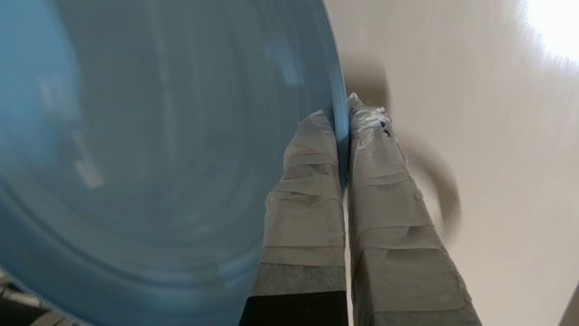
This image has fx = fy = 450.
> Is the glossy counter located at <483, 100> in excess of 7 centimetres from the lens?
yes
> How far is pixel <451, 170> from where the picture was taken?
16.3 centimetres
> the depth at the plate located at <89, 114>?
20.7 centimetres
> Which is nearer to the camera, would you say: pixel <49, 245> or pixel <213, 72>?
pixel <213, 72>
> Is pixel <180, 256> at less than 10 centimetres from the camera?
no
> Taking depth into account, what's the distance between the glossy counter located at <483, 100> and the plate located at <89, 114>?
16.9 centimetres
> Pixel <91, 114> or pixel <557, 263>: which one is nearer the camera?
pixel <557, 263>
